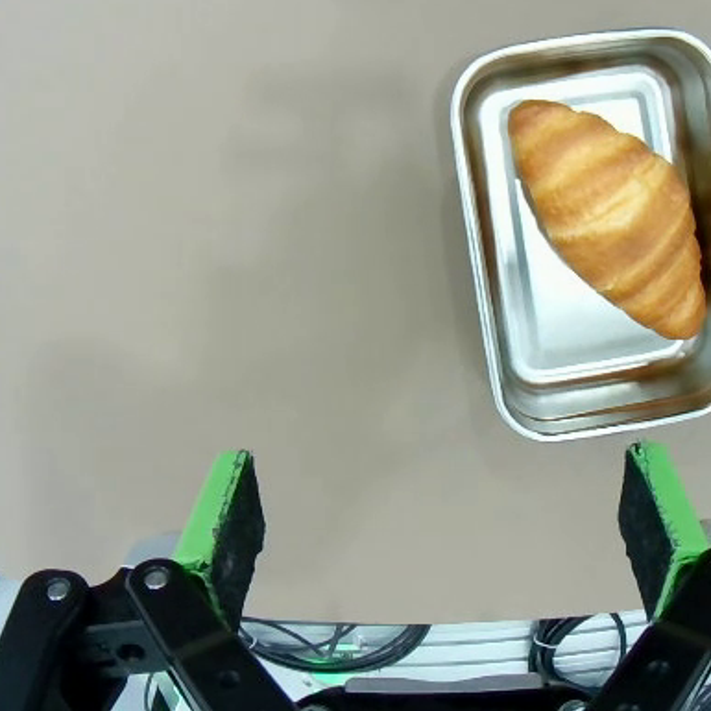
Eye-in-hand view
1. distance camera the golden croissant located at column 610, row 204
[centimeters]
Maybe 29.2 cm.
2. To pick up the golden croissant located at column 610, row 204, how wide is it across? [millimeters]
About 67 mm.
